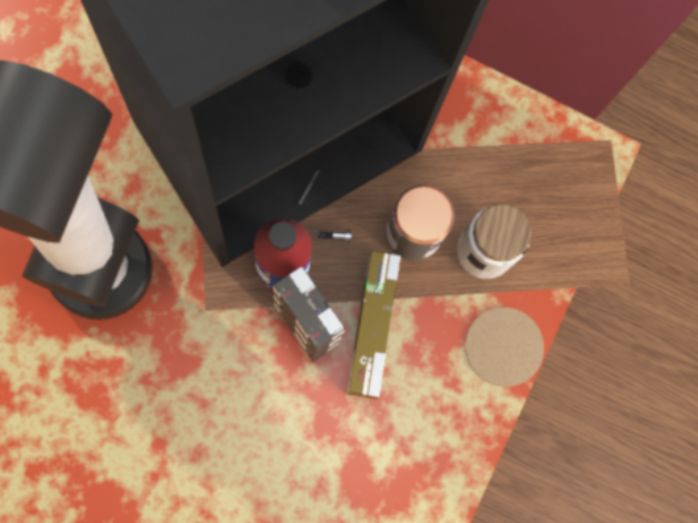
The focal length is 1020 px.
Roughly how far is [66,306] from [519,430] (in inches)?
42.29

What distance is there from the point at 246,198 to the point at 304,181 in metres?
0.08

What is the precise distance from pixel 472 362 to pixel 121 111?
0.56 m

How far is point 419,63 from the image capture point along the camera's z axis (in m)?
1.06

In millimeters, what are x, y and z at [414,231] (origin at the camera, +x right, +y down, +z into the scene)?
(78, -36, 1218)

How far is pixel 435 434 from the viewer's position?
1.28 m

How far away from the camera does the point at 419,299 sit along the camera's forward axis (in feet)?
4.31

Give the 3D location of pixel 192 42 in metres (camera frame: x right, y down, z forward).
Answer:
(-0.113, -0.158, 0.739)

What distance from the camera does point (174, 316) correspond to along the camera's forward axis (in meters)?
1.29

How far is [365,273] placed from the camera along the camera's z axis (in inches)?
51.84

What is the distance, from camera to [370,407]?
128.4cm

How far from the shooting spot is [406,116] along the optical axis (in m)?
1.29

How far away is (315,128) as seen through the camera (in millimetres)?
1035

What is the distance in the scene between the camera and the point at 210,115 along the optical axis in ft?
3.38

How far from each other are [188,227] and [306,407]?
0.28m

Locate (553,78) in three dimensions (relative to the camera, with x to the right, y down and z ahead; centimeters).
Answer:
(40.0, -35.8, 197.2)
